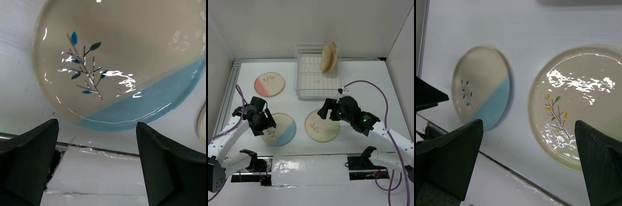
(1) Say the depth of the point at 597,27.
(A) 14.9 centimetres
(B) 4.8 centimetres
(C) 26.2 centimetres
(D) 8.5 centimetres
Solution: C
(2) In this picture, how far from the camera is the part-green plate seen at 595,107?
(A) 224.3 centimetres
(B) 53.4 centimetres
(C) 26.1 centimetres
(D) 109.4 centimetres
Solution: C
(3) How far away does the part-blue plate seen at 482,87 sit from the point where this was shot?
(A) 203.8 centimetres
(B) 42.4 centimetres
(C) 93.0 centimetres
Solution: B
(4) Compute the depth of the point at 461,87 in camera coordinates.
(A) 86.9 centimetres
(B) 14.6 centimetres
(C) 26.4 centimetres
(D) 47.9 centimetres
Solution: D
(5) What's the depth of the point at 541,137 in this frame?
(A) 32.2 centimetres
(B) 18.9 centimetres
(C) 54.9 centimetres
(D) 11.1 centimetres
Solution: A
